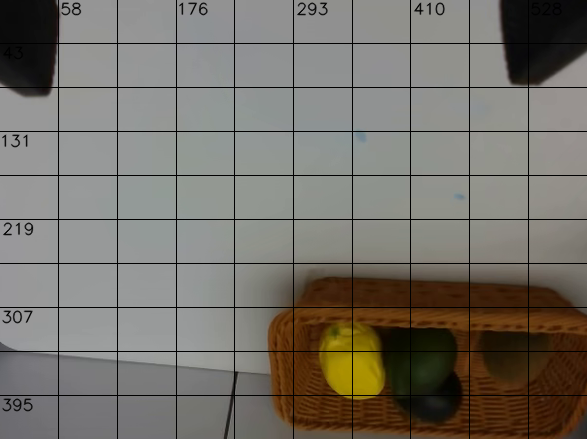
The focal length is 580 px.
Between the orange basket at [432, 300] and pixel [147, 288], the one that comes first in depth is the orange basket at [432, 300].
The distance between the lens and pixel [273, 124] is 17.7 inches.
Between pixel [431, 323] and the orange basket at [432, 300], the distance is 1.3 inches.
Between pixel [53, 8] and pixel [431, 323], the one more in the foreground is pixel [53, 8].
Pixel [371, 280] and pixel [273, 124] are 7.7 inches apart.
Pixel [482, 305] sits 20.2 inches from the camera.
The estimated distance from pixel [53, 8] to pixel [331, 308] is 16.0 inches.
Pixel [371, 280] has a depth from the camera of 22.1 inches.
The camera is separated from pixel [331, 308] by 19.7 inches.
